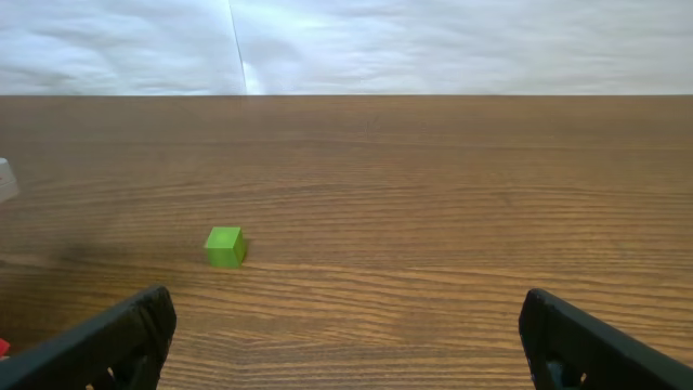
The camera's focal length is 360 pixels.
Q1. The small green plastic cube — how wide is it in reality, in cm?
A1. roughly 3.4 centimetres

Q2. How far away does the small green plastic cube sit from the point where this was shot, in cm?
A2. roughly 31.6 centimetres

